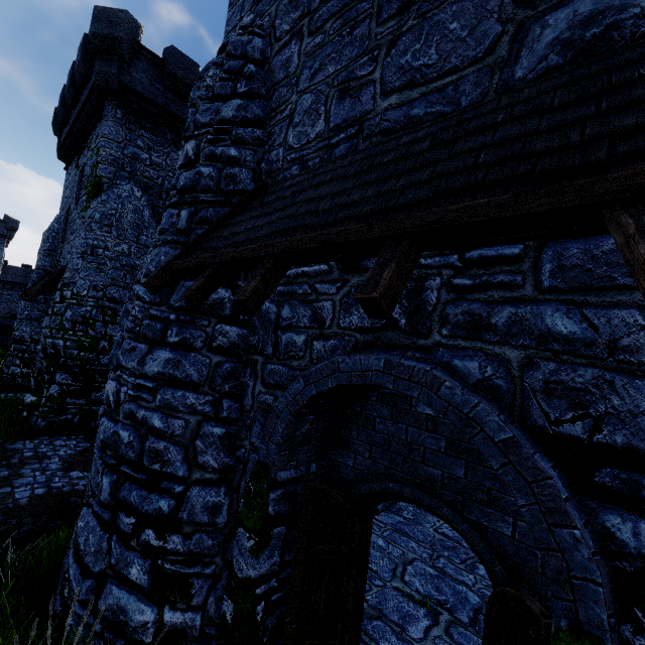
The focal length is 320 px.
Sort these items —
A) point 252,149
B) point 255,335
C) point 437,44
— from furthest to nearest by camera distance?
point 252,149
point 255,335
point 437,44

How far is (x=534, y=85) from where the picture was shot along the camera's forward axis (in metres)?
2.35

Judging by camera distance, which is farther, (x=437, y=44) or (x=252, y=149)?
(x=252, y=149)

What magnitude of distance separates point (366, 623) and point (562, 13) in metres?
7.87

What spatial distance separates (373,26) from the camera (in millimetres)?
3760

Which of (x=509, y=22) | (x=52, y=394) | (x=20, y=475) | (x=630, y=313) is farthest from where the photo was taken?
(x=52, y=394)

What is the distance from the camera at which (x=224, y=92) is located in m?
5.36

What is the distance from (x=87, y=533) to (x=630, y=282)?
6711 millimetres

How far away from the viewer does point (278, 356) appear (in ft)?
13.7

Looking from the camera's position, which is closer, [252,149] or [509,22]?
[509,22]

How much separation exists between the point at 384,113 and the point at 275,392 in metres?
3.46

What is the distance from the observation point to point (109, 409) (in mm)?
5066

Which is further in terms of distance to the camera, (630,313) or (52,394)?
(52,394)

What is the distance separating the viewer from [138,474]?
4.44m

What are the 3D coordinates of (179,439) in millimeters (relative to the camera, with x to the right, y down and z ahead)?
(-1957, 1611, 4426)

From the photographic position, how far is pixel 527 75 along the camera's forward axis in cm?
255

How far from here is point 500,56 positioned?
8.91ft

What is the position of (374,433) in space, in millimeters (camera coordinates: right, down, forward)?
(679, 1457, 4219)

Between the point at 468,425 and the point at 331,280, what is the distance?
205cm

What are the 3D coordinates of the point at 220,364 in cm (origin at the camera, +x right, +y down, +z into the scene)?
(-148, 60, 465)

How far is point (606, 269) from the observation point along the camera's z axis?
2080 millimetres

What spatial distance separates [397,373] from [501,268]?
3.93 ft

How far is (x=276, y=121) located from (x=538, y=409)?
5017mm
